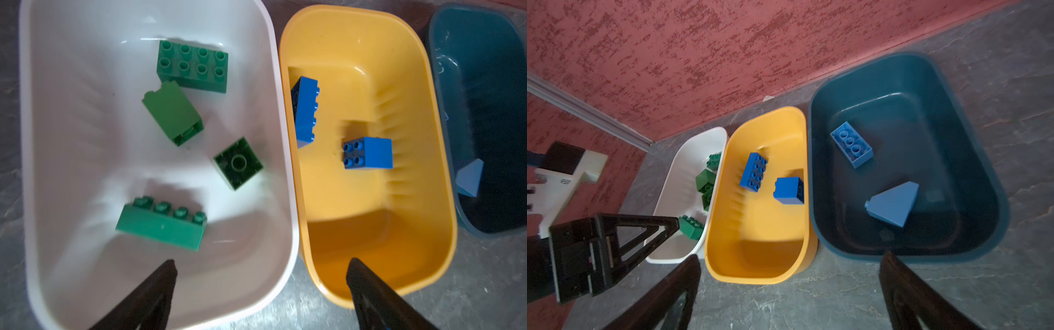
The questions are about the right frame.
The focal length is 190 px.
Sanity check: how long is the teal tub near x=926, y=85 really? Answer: 240 mm, roughly.
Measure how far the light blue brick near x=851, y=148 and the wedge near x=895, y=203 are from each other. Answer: About 92 mm, straight-line.
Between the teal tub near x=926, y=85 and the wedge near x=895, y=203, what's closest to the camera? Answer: The wedge.
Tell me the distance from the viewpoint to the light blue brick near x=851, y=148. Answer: The light blue brick near x=851, y=148 sits about 267 mm away.
